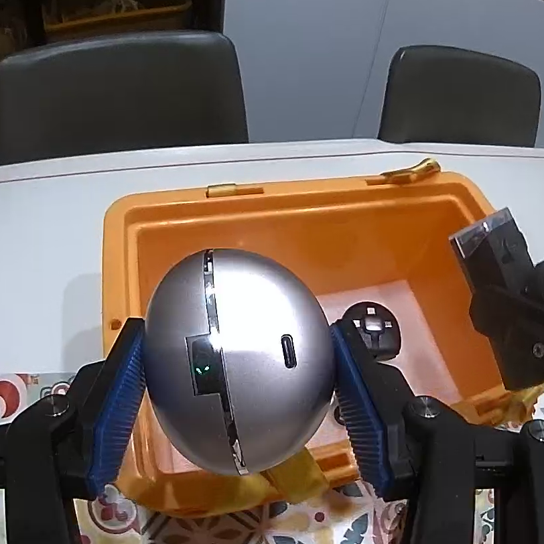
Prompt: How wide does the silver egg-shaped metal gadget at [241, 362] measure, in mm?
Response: Close to 51 mm.

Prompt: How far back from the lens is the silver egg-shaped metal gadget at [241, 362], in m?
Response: 0.095 m.

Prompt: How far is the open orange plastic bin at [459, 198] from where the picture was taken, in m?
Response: I'd estimate 0.312 m.

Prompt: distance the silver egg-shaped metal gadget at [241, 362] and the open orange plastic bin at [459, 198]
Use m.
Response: Roughly 0.290 m.

